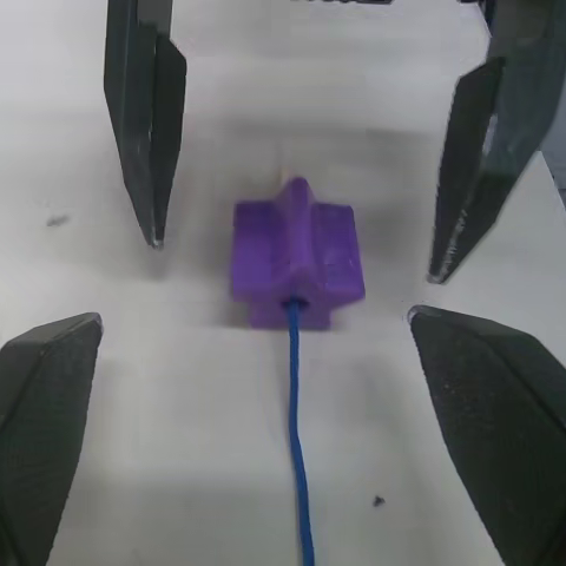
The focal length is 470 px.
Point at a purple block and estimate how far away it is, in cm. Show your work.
Location: (294, 242)
Edges: (232, 253), (359, 253)
Span in the image = 359 - 232 = 127 px
Actual span: about 3.1 cm
Depth = focal length * actual span / span in the image = 470 * 3.1 / 127 = 11.5 cm
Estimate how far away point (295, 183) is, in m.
0.119
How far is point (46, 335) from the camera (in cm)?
8.2
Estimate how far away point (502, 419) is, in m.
0.069
